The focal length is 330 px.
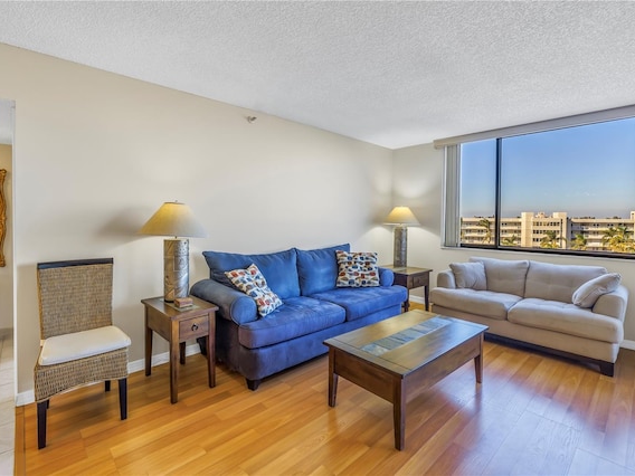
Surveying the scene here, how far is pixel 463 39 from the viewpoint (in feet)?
7.01

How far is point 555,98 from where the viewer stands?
317cm

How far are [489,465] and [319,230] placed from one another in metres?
2.94

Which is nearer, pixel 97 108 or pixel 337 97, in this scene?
pixel 97 108

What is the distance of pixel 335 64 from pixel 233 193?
5.15ft

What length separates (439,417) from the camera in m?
2.17

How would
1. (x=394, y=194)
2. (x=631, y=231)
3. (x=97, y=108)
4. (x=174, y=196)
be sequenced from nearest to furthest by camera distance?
(x=97, y=108) → (x=174, y=196) → (x=631, y=231) → (x=394, y=194)

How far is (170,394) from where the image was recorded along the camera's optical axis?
91.0 inches

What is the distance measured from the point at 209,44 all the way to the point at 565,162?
4084 millimetres

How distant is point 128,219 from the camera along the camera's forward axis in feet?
8.69

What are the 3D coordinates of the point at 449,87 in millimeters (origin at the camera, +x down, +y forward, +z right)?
(-1306, 2893, 1144)

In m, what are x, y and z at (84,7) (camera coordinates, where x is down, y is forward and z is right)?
(-1.29, 1.77, -1.31)

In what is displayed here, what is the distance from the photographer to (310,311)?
111 inches

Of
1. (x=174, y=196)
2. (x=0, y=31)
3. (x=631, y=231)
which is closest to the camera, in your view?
(x=0, y=31)

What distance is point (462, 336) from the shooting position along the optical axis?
241 cm

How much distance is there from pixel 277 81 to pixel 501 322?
3.16 meters

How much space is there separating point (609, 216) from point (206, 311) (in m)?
4.28

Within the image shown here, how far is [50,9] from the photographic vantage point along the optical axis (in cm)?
178

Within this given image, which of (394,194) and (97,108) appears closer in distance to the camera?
(97,108)

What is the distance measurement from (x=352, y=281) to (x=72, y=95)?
10.1 feet

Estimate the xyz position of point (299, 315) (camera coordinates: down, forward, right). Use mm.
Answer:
(643, 2697, -158)

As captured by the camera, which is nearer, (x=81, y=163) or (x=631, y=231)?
(x=81, y=163)

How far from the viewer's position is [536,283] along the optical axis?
12.2ft
